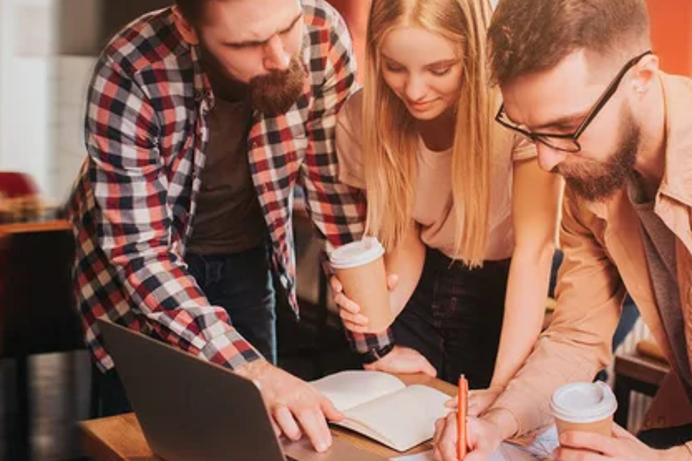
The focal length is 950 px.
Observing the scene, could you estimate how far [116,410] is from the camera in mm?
2128

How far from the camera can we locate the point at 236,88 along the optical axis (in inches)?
81.4

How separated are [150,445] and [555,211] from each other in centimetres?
85

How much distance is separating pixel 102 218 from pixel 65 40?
4.88 metres

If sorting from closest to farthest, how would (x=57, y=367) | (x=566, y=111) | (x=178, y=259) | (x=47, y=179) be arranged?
(x=566, y=111), (x=178, y=259), (x=57, y=367), (x=47, y=179)

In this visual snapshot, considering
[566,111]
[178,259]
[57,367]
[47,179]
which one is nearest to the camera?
[566,111]

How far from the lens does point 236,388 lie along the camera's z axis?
3.78 feet

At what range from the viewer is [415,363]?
181 cm

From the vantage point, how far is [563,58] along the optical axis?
1.37 meters

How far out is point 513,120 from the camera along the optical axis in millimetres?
1473

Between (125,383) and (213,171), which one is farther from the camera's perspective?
(213,171)

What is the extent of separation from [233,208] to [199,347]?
1.83 ft

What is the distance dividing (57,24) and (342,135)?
16.3 feet

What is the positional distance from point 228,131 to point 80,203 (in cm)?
40

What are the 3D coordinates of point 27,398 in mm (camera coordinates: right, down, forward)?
(-1198, 633, 3641)

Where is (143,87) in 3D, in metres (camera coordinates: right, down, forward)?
(-0.41, -0.29, 1.92)

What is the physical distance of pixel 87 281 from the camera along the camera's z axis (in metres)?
2.22

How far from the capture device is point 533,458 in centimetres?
144

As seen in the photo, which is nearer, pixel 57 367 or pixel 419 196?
pixel 419 196

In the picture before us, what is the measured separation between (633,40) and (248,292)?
122 centimetres

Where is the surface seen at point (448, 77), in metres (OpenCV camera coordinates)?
(0.19, -0.29, 1.76)

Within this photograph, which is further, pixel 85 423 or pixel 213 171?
pixel 213 171

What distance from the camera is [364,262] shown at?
163 centimetres
